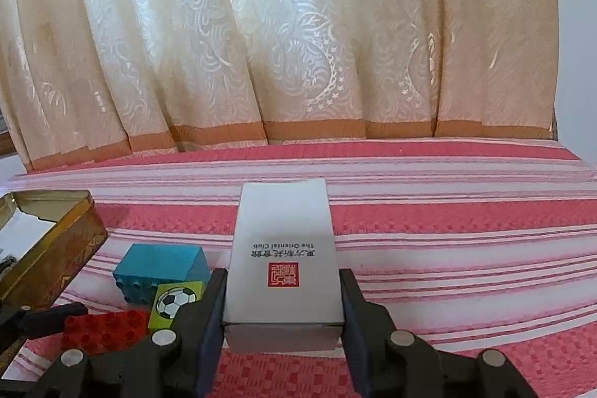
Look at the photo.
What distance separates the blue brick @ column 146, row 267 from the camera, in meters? 0.210
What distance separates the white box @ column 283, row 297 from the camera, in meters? 0.103
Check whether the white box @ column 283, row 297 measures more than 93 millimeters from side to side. No.
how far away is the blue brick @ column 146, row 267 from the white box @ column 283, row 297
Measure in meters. 0.146
